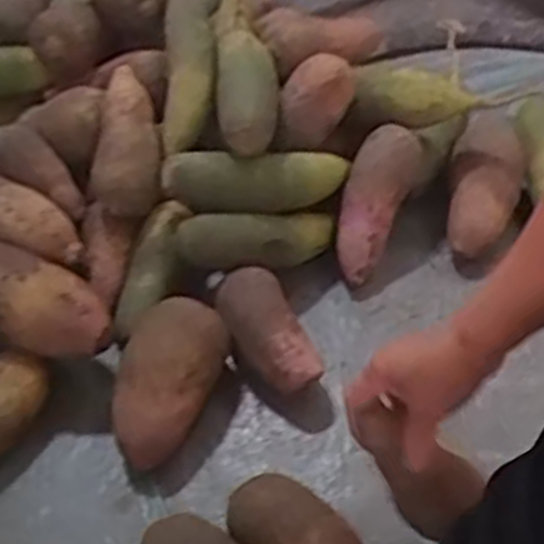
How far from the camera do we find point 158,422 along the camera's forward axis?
0.760 meters

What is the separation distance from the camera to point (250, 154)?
0.890 meters

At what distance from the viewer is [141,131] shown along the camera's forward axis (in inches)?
35.53

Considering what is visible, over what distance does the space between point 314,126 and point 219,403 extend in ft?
1.009

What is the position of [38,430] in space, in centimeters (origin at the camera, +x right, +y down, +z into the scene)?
(-21.9, 15.2, 81.3)

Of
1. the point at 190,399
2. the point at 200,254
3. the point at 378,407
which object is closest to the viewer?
the point at 378,407

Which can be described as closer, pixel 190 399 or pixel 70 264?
pixel 190 399

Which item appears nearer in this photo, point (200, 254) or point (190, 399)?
point (190, 399)

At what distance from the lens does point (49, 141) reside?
36.91 inches

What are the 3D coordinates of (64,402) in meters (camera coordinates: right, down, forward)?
(-0.198, 0.127, 0.831)

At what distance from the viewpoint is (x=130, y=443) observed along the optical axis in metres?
0.755

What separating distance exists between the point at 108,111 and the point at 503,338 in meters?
0.551

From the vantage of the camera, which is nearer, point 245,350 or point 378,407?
point 378,407

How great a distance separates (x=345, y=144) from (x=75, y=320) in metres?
0.354

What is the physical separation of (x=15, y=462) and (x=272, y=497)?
10.56 inches

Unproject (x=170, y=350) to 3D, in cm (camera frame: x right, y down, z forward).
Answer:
(-9.2, 7.4, 79.3)

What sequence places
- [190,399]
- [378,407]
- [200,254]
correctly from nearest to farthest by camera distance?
[378,407]
[190,399]
[200,254]

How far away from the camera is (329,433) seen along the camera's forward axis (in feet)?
2.579

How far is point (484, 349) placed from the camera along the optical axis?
52.4cm

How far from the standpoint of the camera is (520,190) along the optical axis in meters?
0.926

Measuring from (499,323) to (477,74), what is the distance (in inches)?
28.57

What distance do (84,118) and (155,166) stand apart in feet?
0.317

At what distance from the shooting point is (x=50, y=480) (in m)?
0.781
